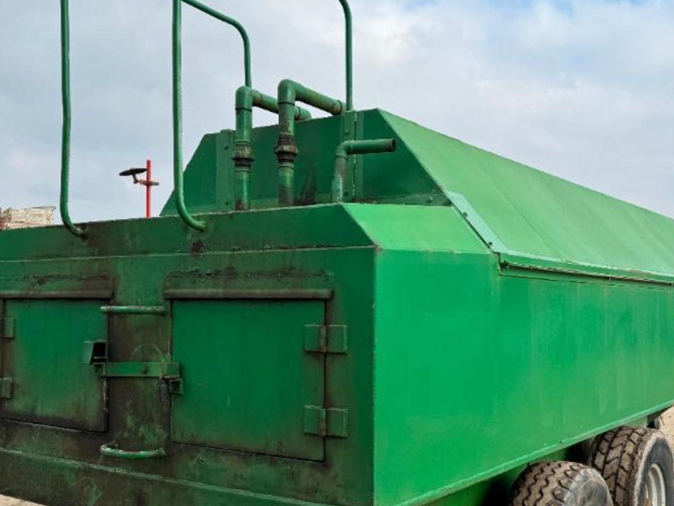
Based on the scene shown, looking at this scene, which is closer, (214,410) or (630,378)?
(214,410)

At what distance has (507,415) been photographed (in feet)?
10.1

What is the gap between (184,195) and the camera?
425cm

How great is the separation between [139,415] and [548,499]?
1644mm

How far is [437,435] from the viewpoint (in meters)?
2.69

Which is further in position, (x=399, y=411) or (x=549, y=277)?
(x=549, y=277)

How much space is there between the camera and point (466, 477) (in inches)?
111

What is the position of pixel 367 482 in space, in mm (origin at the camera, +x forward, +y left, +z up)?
(2461, -92, -711)

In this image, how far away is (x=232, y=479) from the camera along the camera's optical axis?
9.29 feet

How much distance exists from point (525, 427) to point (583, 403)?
653 millimetres

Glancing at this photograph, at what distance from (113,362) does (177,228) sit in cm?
58

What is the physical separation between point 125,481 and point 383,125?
5.72 feet

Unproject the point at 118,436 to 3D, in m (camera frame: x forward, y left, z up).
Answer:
(3.14, 0.84, -0.71)

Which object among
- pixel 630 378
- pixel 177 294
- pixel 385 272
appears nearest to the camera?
pixel 385 272

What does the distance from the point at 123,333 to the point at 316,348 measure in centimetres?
94

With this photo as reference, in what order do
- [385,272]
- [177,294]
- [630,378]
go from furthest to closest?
1. [630,378]
2. [177,294]
3. [385,272]

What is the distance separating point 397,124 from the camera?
3.40 m

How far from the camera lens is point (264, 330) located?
277 centimetres

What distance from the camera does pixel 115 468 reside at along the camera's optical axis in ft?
10.3

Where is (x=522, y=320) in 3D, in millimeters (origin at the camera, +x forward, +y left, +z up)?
(3171, -741, -268)

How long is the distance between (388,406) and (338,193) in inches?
42.4

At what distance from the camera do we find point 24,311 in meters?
3.53

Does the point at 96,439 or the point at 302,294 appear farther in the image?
the point at 96,439
